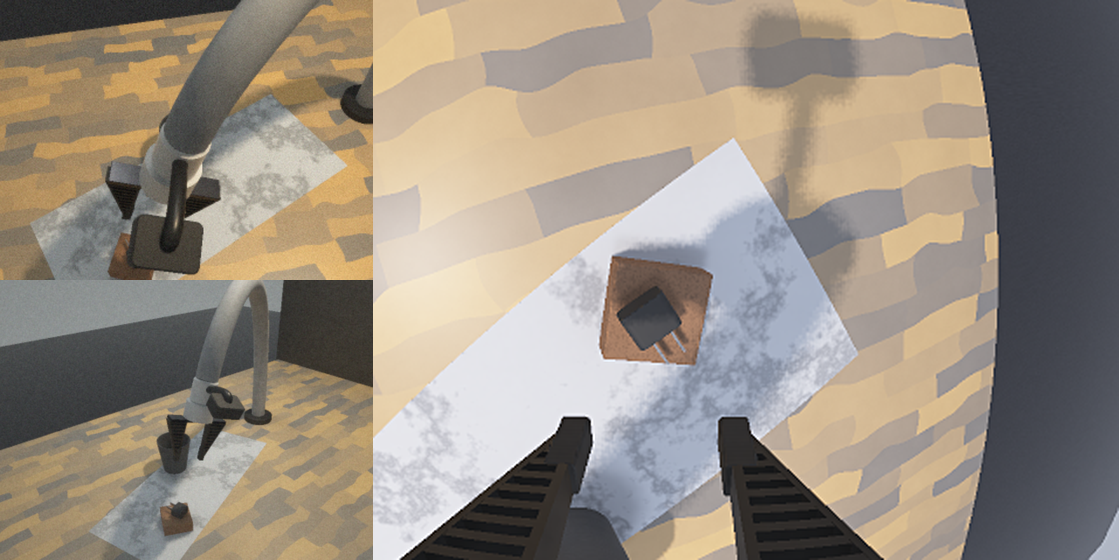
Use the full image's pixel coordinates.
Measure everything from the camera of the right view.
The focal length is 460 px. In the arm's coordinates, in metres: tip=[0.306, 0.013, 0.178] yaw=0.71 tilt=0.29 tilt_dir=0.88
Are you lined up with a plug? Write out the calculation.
Plug: at (651, 319)
Where the gripper would land: (601, 309)
Error right in the image ≈ 0.025 m
Error up in the image ≈ 0.004 m
Image right, in the arm's axes = (cos(yaw), sin(yaw)) = (cos(0.71), sin(0.71)) = (0.758, 0.652)
Image up, in the arm's axes = (-sin(yaw), cos(yaw)) = (-0.652, 0.758)
Move = error right × image right + error up × image up = 0.025 × (0.758, 0.652) + 0.004 × (-0.652, 0.758) = (0.016, 0.019) m
Goal = tip + move = (0.306, 0.013) + (0.016, 0.019) = (0.322, 0.032) m
Length of the move = √(0.016² + 0.019²) = 0.025 m
Lined up (within 0.02 m)? 0.025 ≥ 0.02, so no
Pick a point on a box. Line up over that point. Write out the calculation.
Box: at (680, 294)
Where the gripper would land: (601, 309)
Error right in the image ≈ 0.047 m
Error up in the image ≈ 0.013 m
Image right, in the arm's axes = (cos(yaw), sin(yaw)) = (cos(0.71), sin(0.71)) = (0.758, 0.652)
Image up, in the arm's axes = (-sin(yaw), cos(yaw)) = (-0.652, 0.758)
Move = error right × image right + error up × image up = 0.047 × (0.758, 0.652) + 0.013 × (-0.652, 0.758) = (0.027, 0.040) m
Goal = tip + move = (0.306, 0.013) + (0.027, 0.040) = (0.333, 0.053) m
Length of the move = √(0.027² + 0.040²) = 0.048 m
Lined up before moving (within 0.02 m)? 0.048 ≥ 0.02, so no
